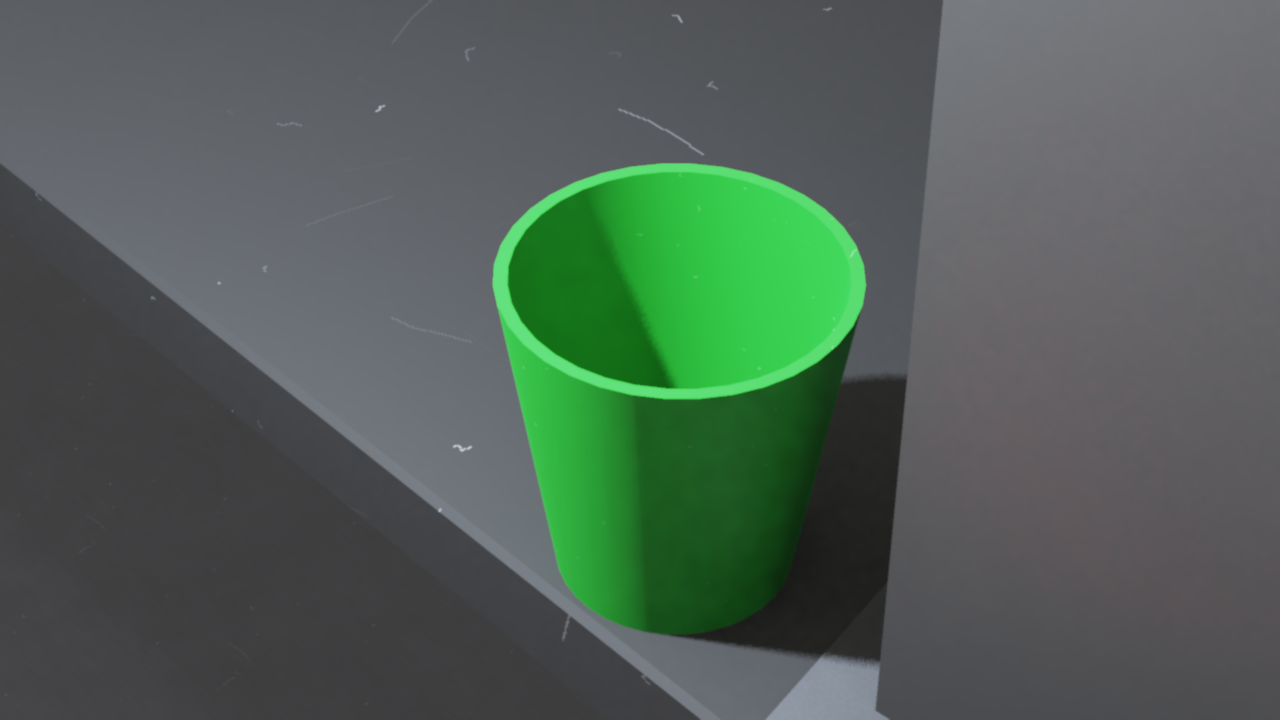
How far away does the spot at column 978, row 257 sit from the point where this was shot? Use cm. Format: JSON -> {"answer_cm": 48.0}
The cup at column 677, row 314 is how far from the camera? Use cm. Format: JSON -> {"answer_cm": 60.8}
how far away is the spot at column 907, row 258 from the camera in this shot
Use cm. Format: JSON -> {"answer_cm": 69.8}
